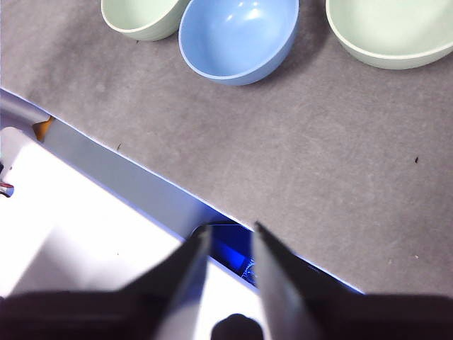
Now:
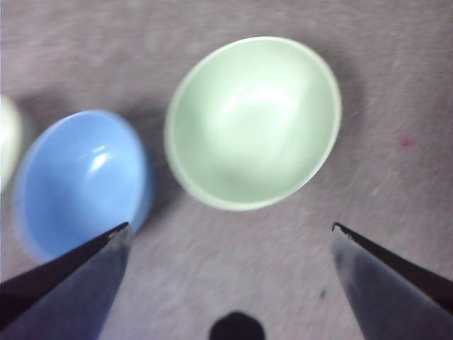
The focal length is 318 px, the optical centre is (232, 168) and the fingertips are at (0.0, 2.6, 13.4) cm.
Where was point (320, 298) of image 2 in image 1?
[415, 162]
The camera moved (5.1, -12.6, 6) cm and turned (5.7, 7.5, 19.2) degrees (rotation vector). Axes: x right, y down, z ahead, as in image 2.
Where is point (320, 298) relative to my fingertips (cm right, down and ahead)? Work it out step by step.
Match in image 1: (415, 162)
Lens distortion: small
Without the rotation = (415, 162) rotated by (-5.7, -7.5, -19.2) degrees = (357, 143)
Shift in y = 143 - 298 = -155 px
Pixels from centre = 143 - 168 = -25 px
Depth = (focal length * move down - pixels from centre * move ahead) / shift = (318 * (-12.6) - (-25) * 6) / (-155) = (-4006.8 - (-150)) / (-155) = -3856.8 / (-155) = 24.9 cm
Right of the camera = (x - centre x) * depth / focal length = (320 - 232) * 24.9 / 318 = 6.9 cm
Down from the camera = (y - centre y) * depth / focal length = (298 - 168) * 24.9 / 318 = 10.2 cm
Offset = (right, down, depth) - fingertips = (6.9, 10.2, 24.9) - (0.0, 2.6, 13.4) = (6.9, 7.6, 11.5) cm
Between the fingers? no
